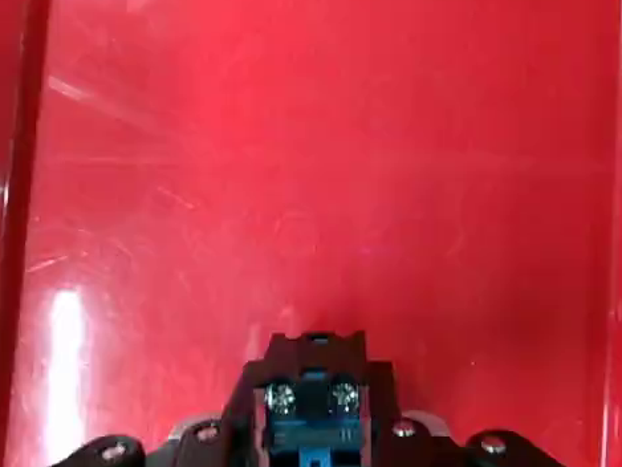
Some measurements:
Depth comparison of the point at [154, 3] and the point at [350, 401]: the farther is the point at [154, 3].
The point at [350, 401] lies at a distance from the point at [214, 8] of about 14 centimetres.
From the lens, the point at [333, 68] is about 18 centimetres away.
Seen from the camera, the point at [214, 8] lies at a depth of 19 centimetres.
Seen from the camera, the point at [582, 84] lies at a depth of 17 centimetres.
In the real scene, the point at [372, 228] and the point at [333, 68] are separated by 6 centimetres, point to point.
